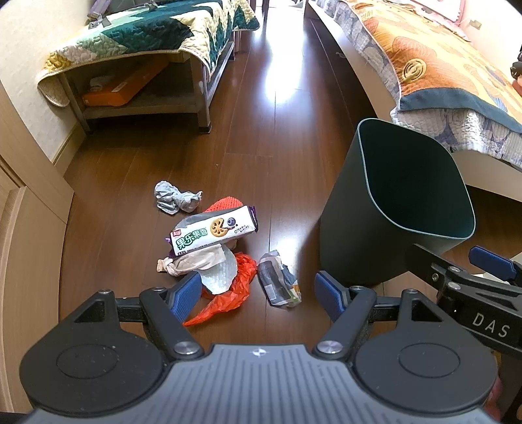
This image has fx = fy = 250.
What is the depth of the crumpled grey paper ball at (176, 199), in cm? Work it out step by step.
Actual span ~ 6.0 cm
Opposite edges: (171, 215), (179, 190)
Apparent span = sqrt((179 - 171)**2 + (215 - 190)**2) = 26 px
Distance from the camera = focal length * actual span / apparent span = 250 * 6.0 / 26 = 57.7 cm
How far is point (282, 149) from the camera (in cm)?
67.3
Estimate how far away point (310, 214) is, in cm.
57.5
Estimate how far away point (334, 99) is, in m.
0.834
